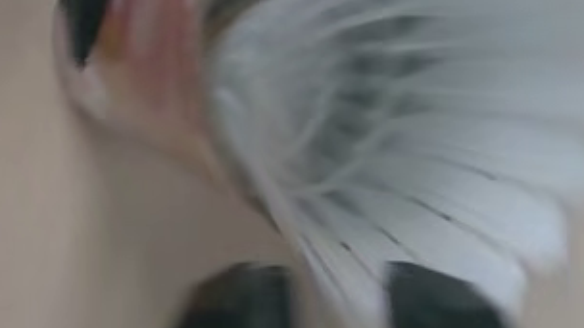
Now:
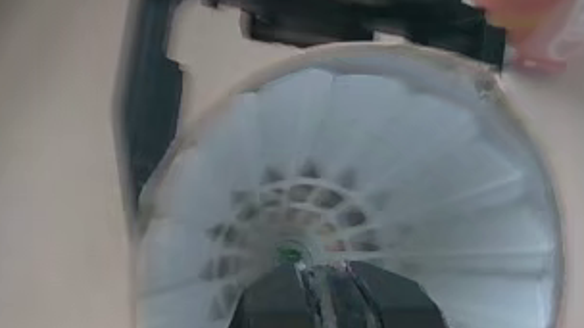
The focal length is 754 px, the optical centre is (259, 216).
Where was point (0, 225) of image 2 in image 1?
out of view
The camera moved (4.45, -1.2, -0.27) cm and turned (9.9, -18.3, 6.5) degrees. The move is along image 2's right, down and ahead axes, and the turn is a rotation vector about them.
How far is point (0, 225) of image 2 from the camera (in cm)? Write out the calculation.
In image 1: out of view, so can't triangulate
Depth by eye ≈ 23.5 cm
